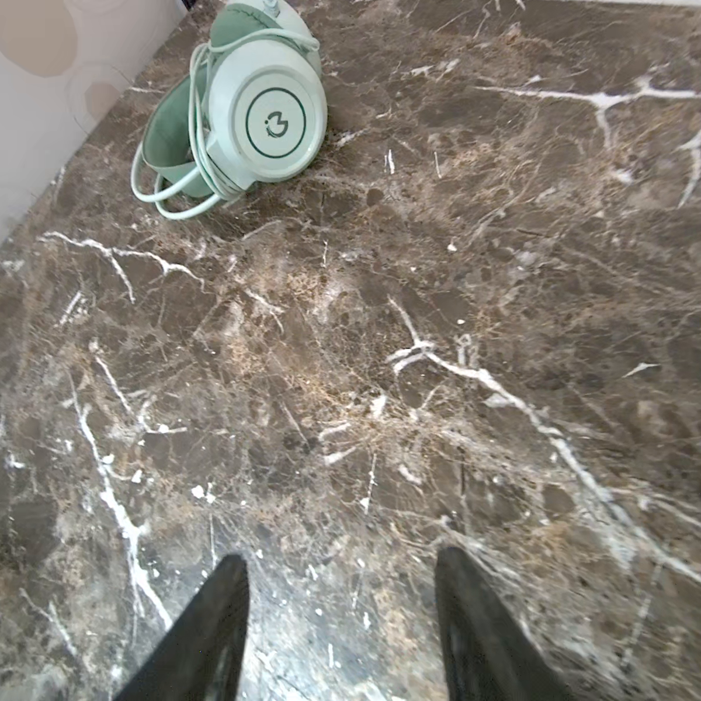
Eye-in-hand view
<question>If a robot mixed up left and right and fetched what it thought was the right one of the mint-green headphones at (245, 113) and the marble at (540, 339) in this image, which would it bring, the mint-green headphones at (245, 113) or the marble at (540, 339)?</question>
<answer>The mint-green headphones.</answer>
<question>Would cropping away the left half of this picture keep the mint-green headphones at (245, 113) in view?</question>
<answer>No.</answer>
